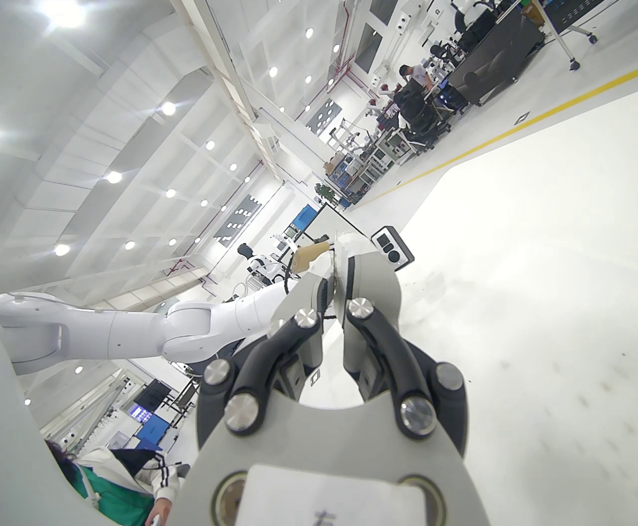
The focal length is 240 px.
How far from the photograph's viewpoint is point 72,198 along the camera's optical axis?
9.632 ft

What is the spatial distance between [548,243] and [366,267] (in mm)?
280

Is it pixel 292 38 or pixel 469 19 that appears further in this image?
pixel 292 38

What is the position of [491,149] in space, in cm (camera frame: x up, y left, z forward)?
(95.3, -167.2, 218.6)

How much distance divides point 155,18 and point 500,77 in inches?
164.14

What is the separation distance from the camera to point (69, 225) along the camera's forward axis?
10.458 ft

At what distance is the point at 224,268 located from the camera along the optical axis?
6308mm

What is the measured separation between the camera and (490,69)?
291.9 centimetres

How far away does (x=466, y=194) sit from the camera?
0.49 m

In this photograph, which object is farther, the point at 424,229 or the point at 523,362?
the point at 424,229

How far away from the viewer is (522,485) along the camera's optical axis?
0.459 ft

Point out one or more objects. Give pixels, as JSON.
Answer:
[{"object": "padlock", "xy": [308, 255]}]

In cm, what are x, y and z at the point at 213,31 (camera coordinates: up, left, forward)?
(257.2, 120.4, 264.8)

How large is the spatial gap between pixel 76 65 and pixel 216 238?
15.265 ft

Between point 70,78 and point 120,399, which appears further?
point 120,399

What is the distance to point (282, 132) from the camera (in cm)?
527.4

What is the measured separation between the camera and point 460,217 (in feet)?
1.50

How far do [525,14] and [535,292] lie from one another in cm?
474.4
